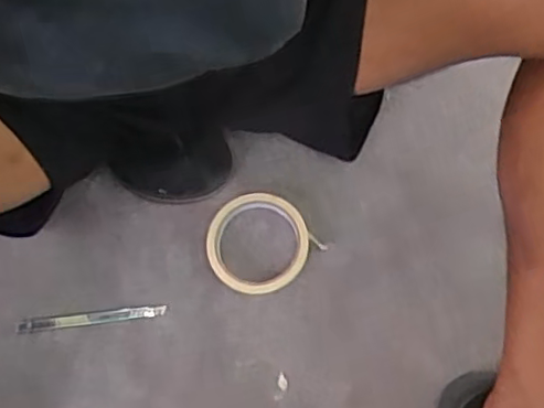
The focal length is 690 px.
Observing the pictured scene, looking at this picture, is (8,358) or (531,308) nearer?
(531,308)

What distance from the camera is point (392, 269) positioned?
0.666 meters

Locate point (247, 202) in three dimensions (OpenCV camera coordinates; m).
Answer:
(-0.024, -0.002, 0.672)

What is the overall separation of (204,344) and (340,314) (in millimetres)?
134

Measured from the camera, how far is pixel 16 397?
66.5 cm

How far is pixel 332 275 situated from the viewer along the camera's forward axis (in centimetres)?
66.9

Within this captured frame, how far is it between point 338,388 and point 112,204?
11.28 inches

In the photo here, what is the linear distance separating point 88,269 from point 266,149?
0.698ft

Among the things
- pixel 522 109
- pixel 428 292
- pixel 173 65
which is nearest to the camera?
pixel 173 65

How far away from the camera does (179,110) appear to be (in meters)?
0.545

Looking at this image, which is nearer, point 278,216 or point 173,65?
point 173,65

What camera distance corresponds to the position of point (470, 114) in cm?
69.9

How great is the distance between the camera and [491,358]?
25.34 inches

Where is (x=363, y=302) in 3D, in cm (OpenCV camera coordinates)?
(8.9, 9.6, 66.4)

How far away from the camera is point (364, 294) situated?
0.665 metres

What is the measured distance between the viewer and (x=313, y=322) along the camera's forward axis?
2.173ft

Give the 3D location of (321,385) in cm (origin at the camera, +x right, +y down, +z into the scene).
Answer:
(4.7, 17.2, 65.0)

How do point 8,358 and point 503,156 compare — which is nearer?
point 503,156

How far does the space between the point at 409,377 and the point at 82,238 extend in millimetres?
347

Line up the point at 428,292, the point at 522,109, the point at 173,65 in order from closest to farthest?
1. the point at 173,65
2. the point at 522,109
3. the point at 428,292

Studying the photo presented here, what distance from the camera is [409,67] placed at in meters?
0.534

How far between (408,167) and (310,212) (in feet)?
0.359

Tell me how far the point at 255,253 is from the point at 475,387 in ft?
0.787
